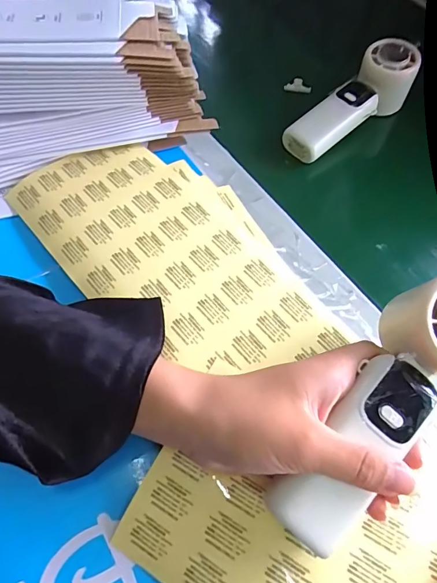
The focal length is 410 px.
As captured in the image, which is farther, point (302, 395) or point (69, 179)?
point (69, 179)

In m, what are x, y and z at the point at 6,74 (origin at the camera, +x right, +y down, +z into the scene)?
(-0.156, -0.160, 0.305)

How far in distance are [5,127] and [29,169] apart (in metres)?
0.042

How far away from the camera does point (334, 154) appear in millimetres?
442

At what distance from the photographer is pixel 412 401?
0.701 ft

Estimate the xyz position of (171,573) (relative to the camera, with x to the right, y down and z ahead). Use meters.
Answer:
(-0.026, 0.153, 0.224)

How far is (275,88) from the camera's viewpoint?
90.8 cm

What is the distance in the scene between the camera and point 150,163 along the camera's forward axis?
367 mm

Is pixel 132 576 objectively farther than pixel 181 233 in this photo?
No

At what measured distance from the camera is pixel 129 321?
26.5 centimetres

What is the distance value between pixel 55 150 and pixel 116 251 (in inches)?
4.74

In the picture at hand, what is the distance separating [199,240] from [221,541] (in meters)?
0.200

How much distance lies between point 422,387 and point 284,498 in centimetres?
9.1

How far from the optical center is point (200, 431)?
204 millimetres

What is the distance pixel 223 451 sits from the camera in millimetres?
202

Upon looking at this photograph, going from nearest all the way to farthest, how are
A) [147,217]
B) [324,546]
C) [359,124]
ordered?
[324,546], [147,217], [359,124]

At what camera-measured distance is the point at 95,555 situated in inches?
9.16

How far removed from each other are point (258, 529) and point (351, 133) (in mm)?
383

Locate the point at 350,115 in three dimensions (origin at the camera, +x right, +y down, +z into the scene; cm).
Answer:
(13.2, -17.7, 41.6)

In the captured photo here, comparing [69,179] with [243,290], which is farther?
[69,179]

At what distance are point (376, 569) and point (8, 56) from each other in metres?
0.403

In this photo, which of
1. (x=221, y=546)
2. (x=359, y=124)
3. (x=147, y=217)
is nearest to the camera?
(x=221, y=546)

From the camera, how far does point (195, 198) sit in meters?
0.342
